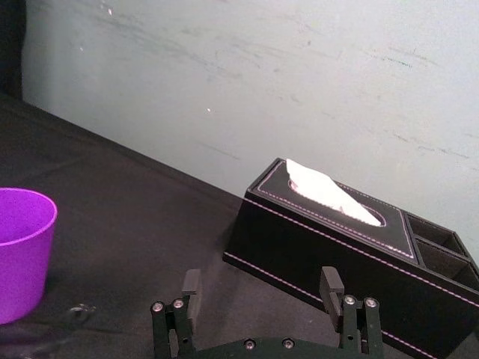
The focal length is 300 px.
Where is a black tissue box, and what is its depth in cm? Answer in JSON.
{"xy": [337, 239], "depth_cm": 27.6}
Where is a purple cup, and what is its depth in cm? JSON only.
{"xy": [22, 250], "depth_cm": 18.1}
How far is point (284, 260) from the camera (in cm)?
30.5
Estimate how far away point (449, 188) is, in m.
0.59
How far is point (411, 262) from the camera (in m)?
0.26
